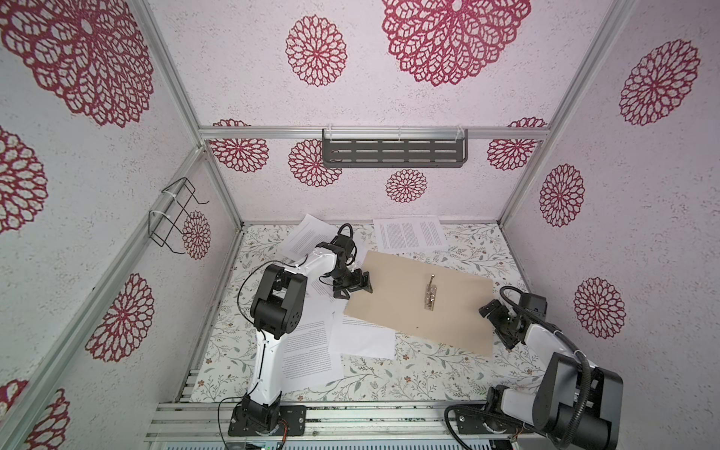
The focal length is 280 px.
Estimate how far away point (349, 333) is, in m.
0.92
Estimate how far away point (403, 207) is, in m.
1.24
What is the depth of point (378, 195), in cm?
118.4
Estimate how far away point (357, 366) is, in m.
0.85
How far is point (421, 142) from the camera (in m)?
0.97
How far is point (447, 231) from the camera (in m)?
1.21
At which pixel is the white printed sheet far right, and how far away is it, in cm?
(419, 235), 119.5 cm
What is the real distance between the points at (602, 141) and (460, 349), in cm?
72.1
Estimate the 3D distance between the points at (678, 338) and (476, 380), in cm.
45.1
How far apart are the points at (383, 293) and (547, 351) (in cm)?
53.2
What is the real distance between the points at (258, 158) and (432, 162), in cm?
63.0
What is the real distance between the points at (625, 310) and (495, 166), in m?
0.62
